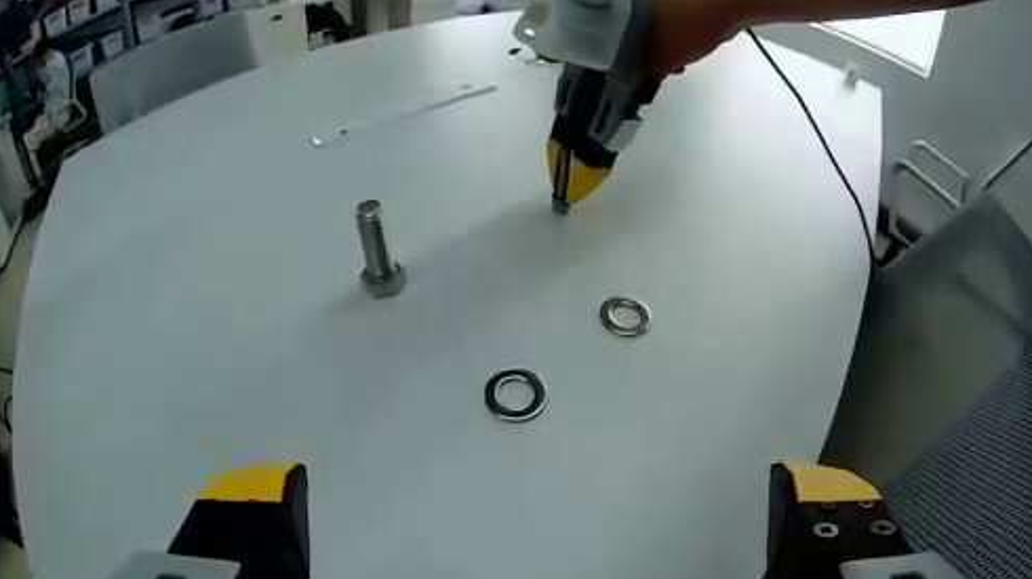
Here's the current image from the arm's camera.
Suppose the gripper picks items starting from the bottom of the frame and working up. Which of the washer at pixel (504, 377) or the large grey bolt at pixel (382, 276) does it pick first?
The washer
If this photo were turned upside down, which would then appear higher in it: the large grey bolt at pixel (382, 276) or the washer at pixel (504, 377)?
The washer
